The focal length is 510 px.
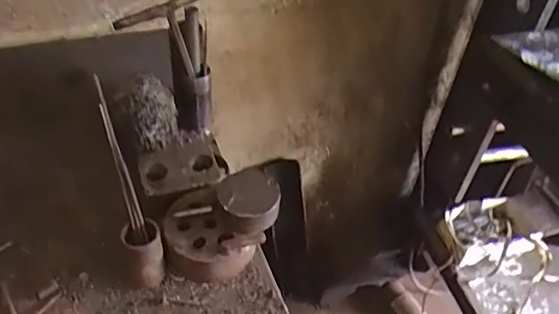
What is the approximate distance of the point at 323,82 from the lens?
1.25 meters

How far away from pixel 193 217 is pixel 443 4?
31.04 inches

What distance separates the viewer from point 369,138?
1385 millimetres

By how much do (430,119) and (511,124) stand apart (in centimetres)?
36.4

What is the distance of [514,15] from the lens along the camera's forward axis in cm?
88.4

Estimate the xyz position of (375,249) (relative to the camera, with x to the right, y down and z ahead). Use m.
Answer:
(0.264, 0.254, 1.402)

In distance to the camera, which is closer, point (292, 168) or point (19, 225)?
point (19, 225)

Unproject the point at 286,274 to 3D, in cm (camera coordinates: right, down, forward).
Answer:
(2.0, 32.4, 141.1)

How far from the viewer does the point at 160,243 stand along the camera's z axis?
0.54 m

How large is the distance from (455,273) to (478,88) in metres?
0.41

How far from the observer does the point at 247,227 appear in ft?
1.86

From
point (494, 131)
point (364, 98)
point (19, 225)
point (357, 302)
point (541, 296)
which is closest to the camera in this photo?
point (19, 225)

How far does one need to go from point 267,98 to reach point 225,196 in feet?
2.07

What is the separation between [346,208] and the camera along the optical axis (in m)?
1.51

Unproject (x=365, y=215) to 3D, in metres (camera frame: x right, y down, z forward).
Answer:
(0.228, 0.156, 1.355)

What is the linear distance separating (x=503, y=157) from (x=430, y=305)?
54.7 centimetres

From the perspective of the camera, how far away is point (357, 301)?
1.43m

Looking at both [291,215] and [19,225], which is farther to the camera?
[291,215]

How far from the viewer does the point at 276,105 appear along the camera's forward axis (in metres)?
1.21

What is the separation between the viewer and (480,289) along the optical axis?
1.13m

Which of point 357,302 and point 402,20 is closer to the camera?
point 402,20

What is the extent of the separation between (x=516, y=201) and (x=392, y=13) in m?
0.56

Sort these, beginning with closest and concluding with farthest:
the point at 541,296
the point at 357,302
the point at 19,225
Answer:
1. the point at 19,225
2. the point at 541,296
3. the point at 357,302
